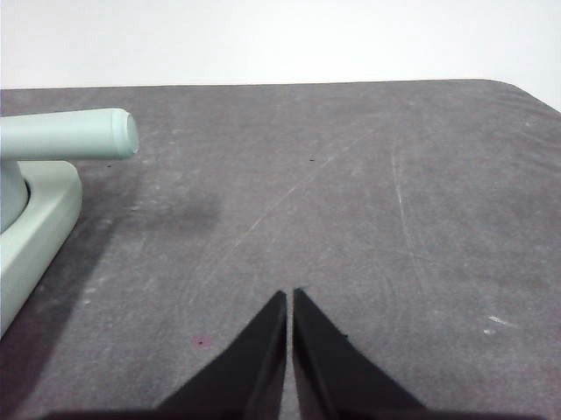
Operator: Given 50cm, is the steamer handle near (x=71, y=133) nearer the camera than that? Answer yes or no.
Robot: yes
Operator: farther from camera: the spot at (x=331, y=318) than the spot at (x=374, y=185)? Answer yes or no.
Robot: no
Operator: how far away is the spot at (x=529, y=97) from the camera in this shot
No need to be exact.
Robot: 64cm
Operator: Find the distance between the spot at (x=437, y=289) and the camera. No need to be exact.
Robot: 29cm
